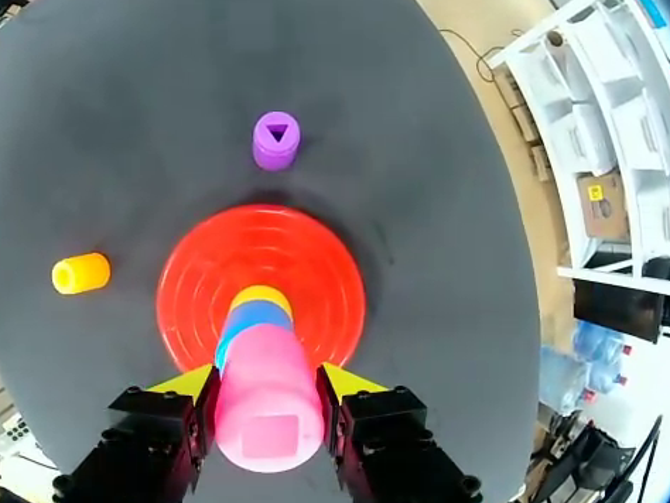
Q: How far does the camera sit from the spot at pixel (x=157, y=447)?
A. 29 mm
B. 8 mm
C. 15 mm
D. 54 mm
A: D
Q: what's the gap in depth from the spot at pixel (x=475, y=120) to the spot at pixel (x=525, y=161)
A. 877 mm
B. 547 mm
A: A
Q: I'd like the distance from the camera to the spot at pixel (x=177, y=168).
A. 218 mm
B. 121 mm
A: A
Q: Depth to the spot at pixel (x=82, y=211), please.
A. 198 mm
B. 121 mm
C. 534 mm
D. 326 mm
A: A
